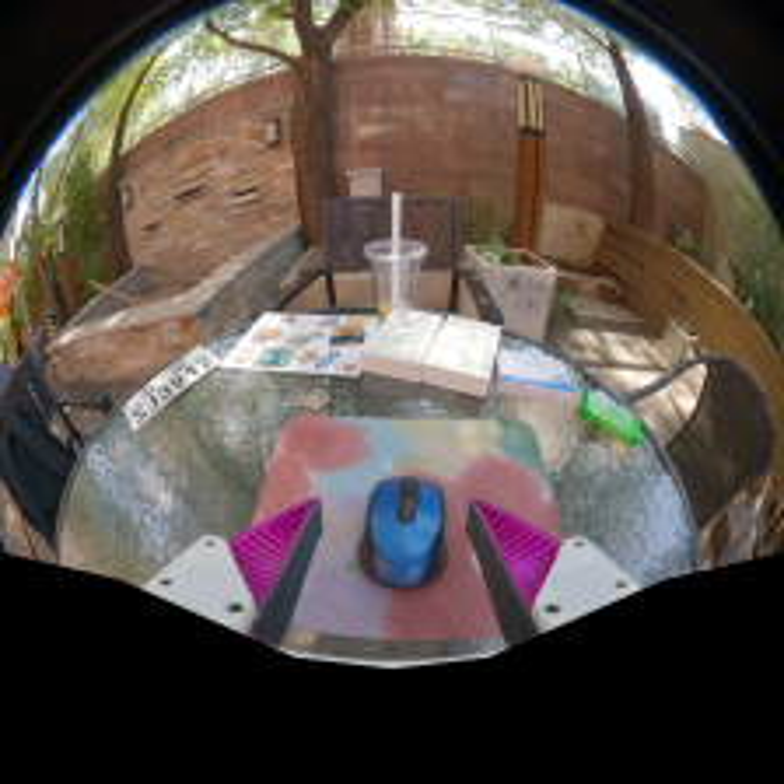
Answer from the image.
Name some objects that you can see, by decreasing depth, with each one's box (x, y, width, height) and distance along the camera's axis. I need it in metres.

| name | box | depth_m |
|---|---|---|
| white box | [346, 168, 36, 28] | 2.414 |
| white planter | [462, 245, 94, 98] | 1.454 |
| black chair | [273, 196, 231, 130] | 0.943 |
| sticker sheet | [220, 312, 158, 66] | 0.427 |
| clear plastic cup | [364, 238, 63, 80] | 0.416 |
| white box | [360, 308, 84, 74] | 0.359 |
| white box | [424, 315, 76, 81] | 0.350 |
| white box | [497, 350, 84, 56] | 0.335 |
| green plastic case | [578, 388, 62, 56] | 0.284 |
| colorful mouse pad | [256, 416, 308, 224] | 0.273 |
| blue computer mouse | [357, 476, 91, 112] | 0.179 |

